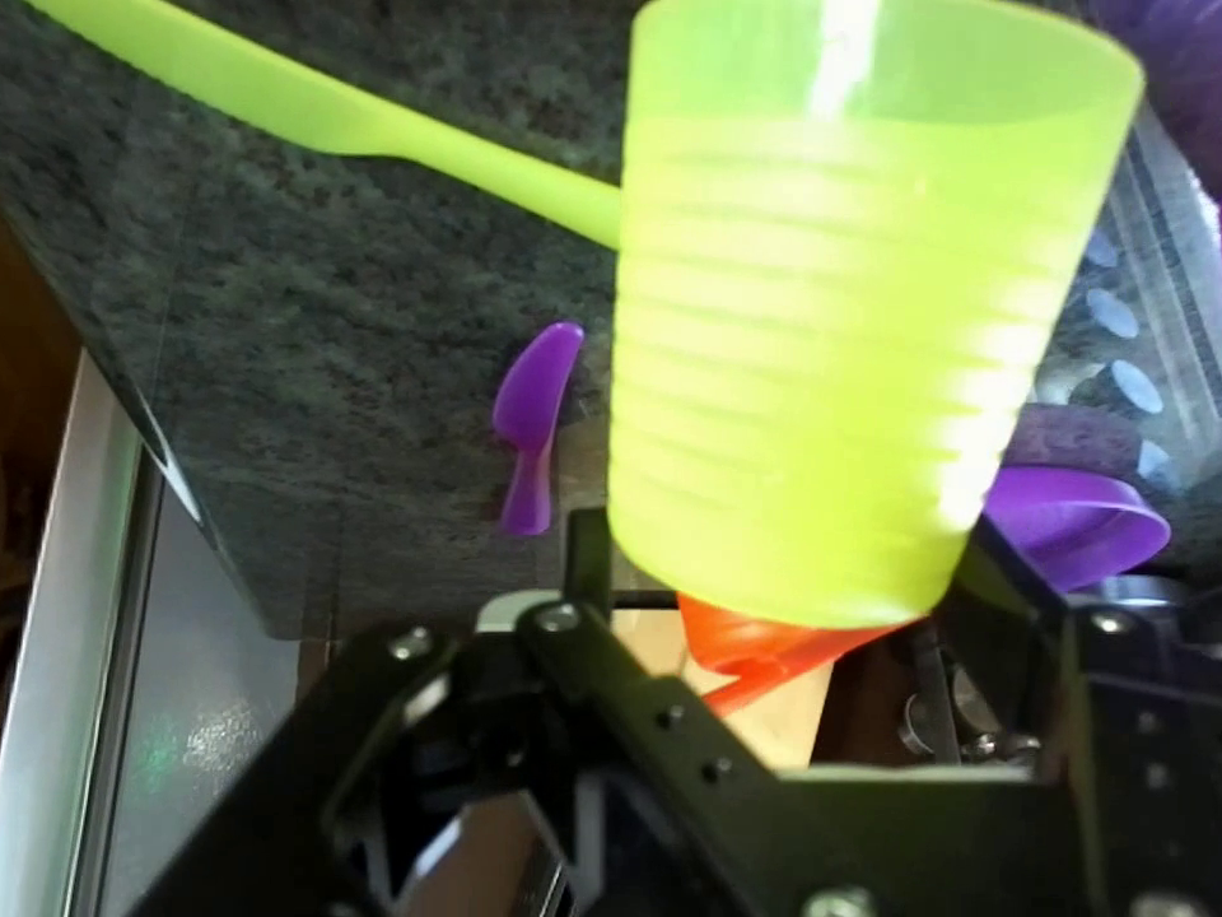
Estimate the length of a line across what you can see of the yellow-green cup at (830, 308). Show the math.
Real size ~ 6.1 cm
Edges: (617, 297), (1053, 321)
Size in pixels = sqrt((1053 - 617)**2 + (321 - 297)**2) = 437 px
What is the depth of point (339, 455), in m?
0.357
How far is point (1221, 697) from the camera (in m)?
0.114
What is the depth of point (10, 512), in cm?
269.7
